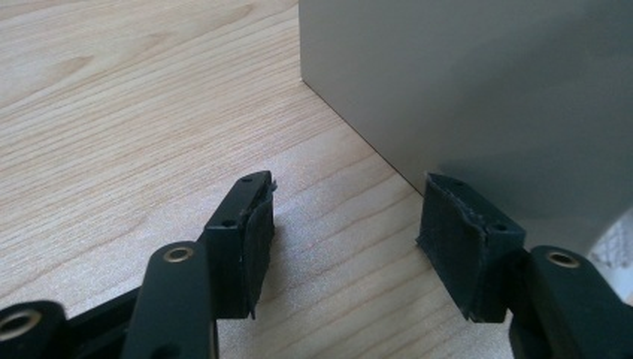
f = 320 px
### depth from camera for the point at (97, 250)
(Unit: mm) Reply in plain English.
The image puts the point at (97, 250) at a depth of 104 millimeters.

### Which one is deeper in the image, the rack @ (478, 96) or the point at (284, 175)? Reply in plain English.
From the camera's viewpoint, the farther of the point at (284, 175) and the rack @ (478, 96) is the point at (284, 175).

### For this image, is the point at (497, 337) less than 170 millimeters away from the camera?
Yes.

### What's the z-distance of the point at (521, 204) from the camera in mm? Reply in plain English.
In this image, the depth of the point at (521, 204) is roughly 77 millimeters.

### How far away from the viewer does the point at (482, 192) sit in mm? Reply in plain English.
Along the camera's viewing axis, the point at (482, 192) is 85 millimeters out.

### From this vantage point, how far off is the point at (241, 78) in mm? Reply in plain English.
The range from the camera to the point at (241, 78) is 147 millimeters.

